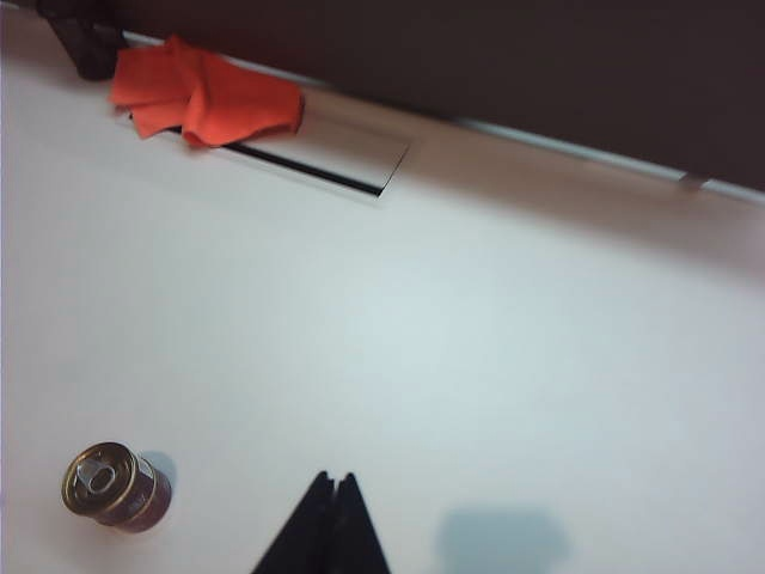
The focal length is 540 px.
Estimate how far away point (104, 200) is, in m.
0.66
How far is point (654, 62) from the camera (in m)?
0.50
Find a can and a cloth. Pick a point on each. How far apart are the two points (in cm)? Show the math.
Can: at (112, 487), depth: about 39.9 cm
Cloth: at (171, 84), depth: about 74.9 cm
Offset across the image: about 43.4 cm
Depth offset = 74.9 - 39.9 = 35.0 cm
Straight-line distance = sqrt(offset across the image^2 + depth offset^2) = sqrt(43.4^2 + 35.0^2) = 55.8 cm
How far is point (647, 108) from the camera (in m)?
0.54
